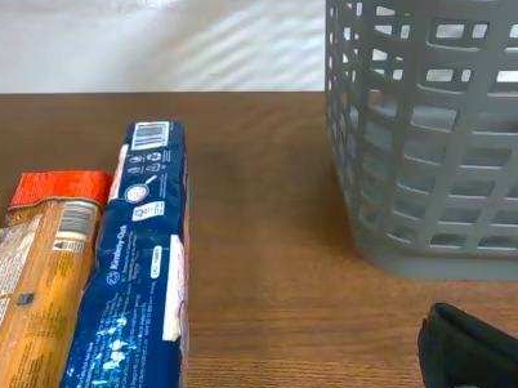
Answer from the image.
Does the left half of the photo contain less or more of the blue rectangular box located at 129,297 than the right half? more
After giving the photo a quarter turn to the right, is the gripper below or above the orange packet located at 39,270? below
